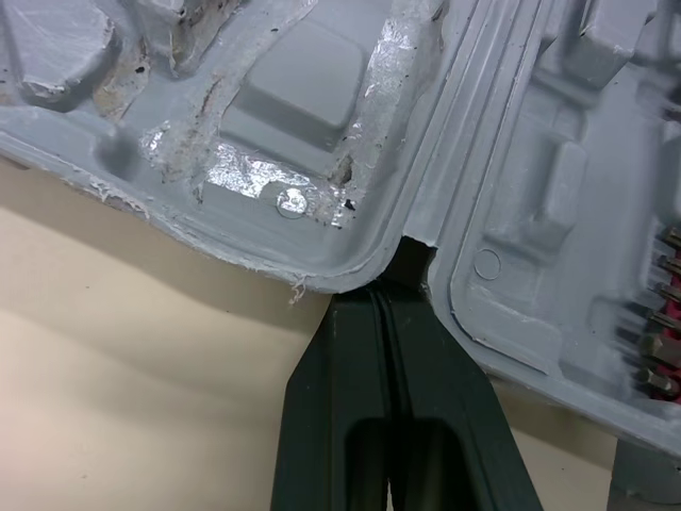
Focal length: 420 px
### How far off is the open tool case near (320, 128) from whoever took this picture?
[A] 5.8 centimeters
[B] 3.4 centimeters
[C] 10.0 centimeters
[C] 10.0 centimeters

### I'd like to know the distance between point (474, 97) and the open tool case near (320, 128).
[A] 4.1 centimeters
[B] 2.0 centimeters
[A] 4.1 centimeters

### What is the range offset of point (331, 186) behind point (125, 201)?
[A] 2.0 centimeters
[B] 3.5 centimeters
[A] 2.0 centimeters

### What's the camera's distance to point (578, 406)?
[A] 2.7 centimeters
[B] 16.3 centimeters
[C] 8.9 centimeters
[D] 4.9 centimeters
[C] 8.9 centimeters

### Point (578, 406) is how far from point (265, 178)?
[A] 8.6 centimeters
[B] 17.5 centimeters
[A] 8.6 centimeters

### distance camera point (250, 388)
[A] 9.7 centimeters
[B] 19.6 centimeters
[A] 9.7 centimeters

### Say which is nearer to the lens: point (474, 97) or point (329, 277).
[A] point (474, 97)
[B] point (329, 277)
[B] point (329, 277)

